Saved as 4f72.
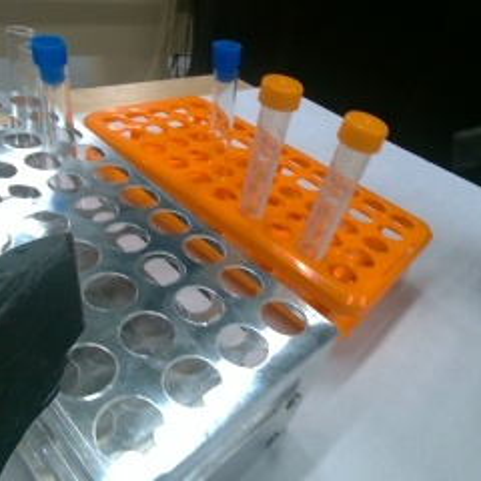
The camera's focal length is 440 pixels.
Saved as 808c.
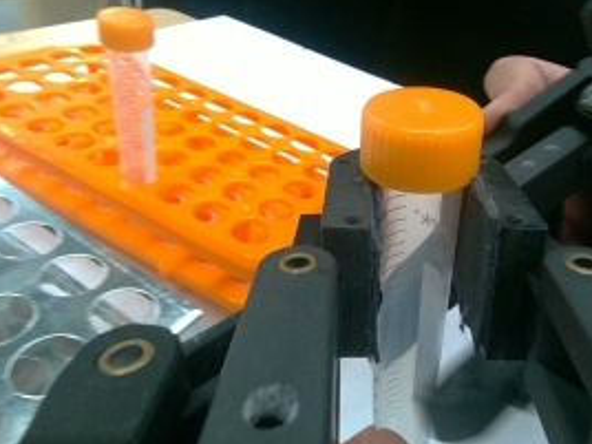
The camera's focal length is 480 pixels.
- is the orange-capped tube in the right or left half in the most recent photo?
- left
